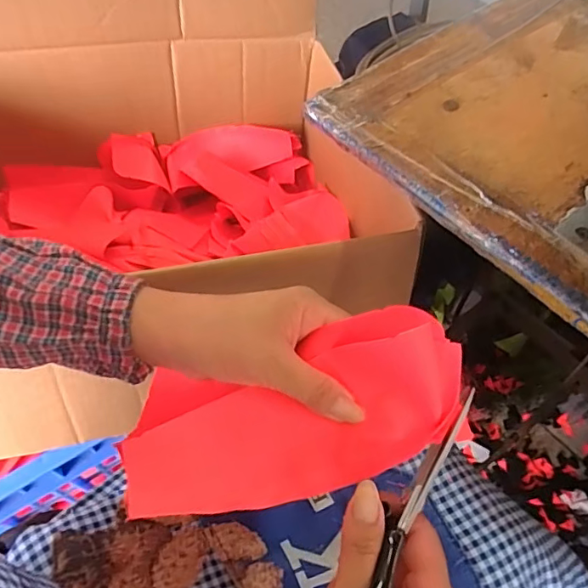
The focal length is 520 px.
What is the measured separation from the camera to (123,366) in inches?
12.28

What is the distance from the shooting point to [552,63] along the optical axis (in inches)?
18.60

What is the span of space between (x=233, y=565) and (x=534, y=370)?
2.844 ft

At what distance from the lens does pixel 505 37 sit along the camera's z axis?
1.630ft

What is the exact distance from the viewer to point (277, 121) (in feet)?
2.52

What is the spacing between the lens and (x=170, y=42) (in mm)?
669

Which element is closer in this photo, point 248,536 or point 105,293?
point 105,293

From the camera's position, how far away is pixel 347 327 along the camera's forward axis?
306 millimetres

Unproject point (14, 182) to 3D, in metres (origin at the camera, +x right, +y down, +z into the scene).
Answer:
(-0.383, -0.153, 0.707)

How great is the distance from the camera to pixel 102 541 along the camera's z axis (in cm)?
38.3

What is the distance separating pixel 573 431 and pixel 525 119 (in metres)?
0.83

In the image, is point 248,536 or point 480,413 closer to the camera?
point 248,536

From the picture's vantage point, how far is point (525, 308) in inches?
41.04

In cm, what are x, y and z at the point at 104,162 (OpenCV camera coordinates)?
(-27.0, -18.8, 74.0)

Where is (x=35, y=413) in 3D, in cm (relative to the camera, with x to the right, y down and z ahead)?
(-23.1, 10.7, 46.2)

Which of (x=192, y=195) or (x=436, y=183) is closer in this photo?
(x=436, y=183)

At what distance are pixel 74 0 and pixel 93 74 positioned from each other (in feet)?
0.28

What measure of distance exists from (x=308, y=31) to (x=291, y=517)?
1.937 feet

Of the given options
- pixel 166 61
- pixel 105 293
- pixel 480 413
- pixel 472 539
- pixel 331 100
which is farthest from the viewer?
pixel 480 413

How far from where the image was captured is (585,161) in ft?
1.30

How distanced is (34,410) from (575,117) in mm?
528

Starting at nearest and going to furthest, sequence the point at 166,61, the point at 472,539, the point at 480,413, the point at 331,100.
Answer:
the point at 472,539, the point at 331,100, the point at 166,61, the point at 480,413

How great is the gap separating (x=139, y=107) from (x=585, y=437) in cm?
101.7
